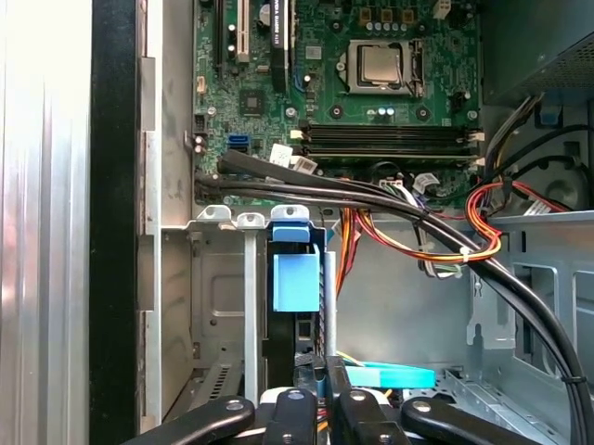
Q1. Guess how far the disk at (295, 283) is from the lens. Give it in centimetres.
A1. 16.7cm

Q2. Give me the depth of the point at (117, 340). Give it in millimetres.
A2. 146mm

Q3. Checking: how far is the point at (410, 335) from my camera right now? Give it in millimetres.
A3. 327mm

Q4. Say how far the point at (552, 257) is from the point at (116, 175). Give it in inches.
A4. 10.0in

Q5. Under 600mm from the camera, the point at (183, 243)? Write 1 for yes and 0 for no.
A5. 1

